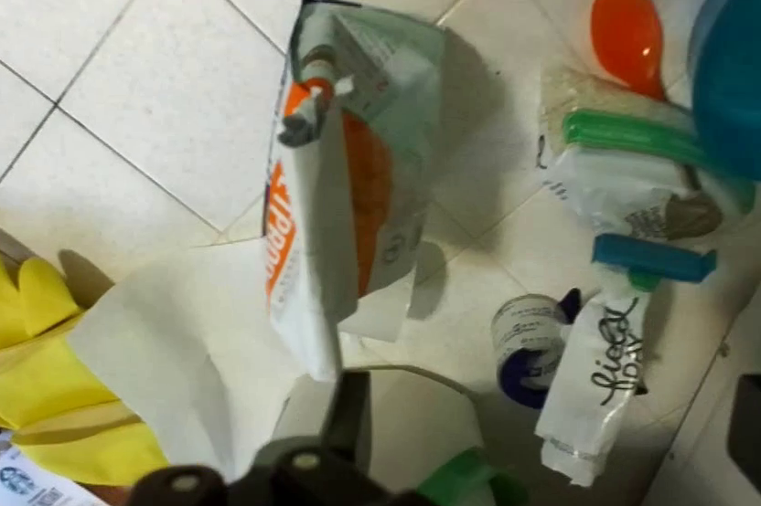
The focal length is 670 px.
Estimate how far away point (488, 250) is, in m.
0.414
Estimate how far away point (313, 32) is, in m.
0.255
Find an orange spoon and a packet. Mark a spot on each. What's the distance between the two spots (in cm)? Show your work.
Orange spoon: at (633, 53), depth ≈ 33.3 cm
Packet: at (369, 87), depth ≈ 27.7 cm
Offset across the image ≈ 13.2 cm
Depth offset = 33.3 − 27.7 = 5.6 cm
Total distance = √(offset across the image² + depth offset²) = √(13.2² + 5.6²) = 14.3 cm
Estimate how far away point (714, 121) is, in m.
0.353
